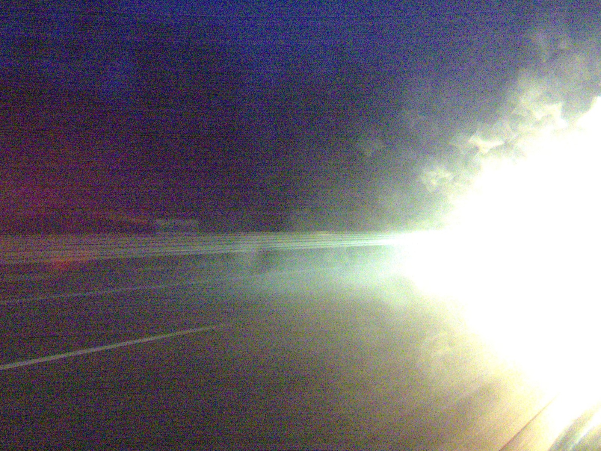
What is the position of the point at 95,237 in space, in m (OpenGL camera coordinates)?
(-5.94, -0.33, -10.73)

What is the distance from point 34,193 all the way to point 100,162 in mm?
4743

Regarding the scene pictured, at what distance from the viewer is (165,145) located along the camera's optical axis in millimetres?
25996

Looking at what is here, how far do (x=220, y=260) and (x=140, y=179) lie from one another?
21.0 m

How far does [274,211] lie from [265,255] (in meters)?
8.21

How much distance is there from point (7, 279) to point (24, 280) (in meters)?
0.36

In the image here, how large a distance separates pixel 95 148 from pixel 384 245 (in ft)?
53.8

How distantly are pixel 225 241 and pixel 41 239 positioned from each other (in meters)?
5.56

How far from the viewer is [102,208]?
17.8m

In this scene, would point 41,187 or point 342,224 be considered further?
point 342,224

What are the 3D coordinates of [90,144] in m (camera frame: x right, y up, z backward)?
(-12.15, 4.51, -21.39)

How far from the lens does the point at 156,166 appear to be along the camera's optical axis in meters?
27.4

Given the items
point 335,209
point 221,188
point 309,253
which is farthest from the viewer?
point 335,209

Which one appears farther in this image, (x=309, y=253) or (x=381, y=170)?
(x=381, y=170)

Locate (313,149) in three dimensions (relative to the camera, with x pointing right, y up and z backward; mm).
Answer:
(1014, 5471, -27844)

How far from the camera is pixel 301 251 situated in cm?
1679

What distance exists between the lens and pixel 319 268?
12.1 metres

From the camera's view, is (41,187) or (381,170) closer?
(41,187)

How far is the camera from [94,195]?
20203 mm

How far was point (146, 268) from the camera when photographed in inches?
461

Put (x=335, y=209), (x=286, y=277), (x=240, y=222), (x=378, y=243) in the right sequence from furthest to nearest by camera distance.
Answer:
1. (x=335, y=209)
2. (x=240, y=222)
3. (x=378, y=243)
4. (x=286, y=277)

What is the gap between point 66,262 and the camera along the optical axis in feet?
33.9

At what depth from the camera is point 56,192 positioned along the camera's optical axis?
17425 millimetres
